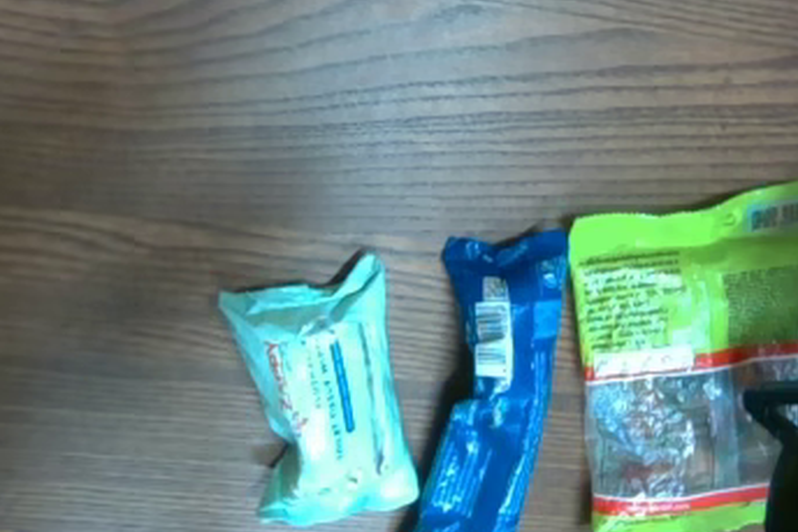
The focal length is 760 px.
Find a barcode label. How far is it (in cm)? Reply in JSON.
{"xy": [492, 310], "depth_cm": 35.5}
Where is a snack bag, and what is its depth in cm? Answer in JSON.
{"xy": [694, 282], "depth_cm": 39.6}
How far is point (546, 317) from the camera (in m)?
0.36
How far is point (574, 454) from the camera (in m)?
0.41
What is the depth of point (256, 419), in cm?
37.9
